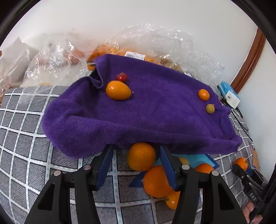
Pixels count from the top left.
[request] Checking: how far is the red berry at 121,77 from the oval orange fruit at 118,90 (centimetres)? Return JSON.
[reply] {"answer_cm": 5.3}
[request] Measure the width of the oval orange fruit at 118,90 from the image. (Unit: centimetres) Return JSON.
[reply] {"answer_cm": 4.2}
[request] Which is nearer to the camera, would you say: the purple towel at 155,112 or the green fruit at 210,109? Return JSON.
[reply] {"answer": "purple towel"}
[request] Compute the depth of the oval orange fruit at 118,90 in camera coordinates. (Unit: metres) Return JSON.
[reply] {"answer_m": 0.154}
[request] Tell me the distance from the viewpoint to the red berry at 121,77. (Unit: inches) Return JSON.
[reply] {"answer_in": 7.5}
